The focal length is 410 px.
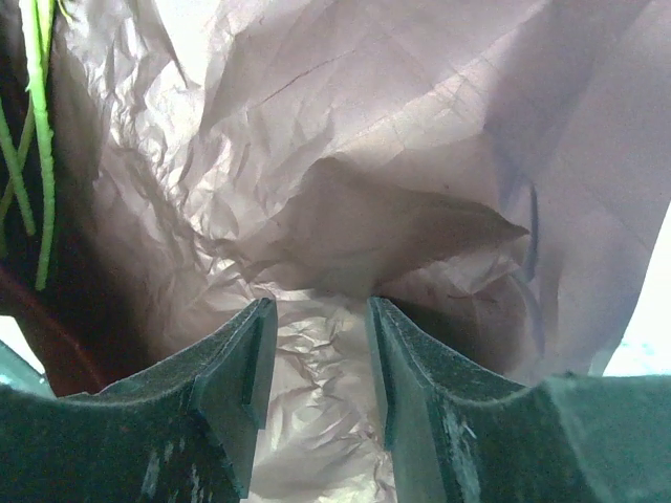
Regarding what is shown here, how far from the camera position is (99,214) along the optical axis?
0.19 meters

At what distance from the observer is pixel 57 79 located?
167 millimetres

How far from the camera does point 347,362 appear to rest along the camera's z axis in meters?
0.17

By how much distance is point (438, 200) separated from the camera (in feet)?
0.40

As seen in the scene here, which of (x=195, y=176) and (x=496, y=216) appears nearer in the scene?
(x=496, y=216)

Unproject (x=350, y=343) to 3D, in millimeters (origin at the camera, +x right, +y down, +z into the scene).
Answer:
(5, 35, 161)

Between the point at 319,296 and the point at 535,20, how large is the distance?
10.9cm

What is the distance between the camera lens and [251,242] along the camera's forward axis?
15.6 centimetres

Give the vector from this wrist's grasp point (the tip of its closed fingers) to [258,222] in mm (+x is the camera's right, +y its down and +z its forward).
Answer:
(-24, -31, 2)

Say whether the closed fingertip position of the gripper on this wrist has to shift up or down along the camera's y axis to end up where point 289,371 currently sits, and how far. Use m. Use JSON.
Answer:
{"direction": "down", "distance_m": 0.031}

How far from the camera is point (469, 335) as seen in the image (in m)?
0.13

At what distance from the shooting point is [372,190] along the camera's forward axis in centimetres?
12.8

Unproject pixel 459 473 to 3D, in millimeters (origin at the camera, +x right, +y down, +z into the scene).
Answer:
(17, 31, 57)

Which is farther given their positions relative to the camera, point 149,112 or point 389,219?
point 149,112

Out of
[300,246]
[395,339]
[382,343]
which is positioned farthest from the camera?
[300,246]

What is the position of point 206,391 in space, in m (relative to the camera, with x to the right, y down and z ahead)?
(-0.025, 0.026, 0.077)

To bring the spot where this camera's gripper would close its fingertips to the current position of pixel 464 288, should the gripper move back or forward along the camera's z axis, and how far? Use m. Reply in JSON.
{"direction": "back", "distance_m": 0.021}

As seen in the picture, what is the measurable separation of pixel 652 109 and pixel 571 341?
0.213ft

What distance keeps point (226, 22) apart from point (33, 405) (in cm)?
12.7

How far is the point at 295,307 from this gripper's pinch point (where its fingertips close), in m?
0.02

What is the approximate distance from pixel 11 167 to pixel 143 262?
0.07 meters

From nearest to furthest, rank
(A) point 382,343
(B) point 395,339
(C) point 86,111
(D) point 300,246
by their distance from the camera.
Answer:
(B) point 395,339, (A) point 382,343, (D) point 300,246, (C) point 86,111

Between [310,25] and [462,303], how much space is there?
96 mm

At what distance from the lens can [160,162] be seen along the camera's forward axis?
0.538 feet

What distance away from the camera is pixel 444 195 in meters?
0.12

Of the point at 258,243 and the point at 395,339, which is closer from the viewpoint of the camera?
the point at 395,339

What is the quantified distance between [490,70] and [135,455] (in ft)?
0.36
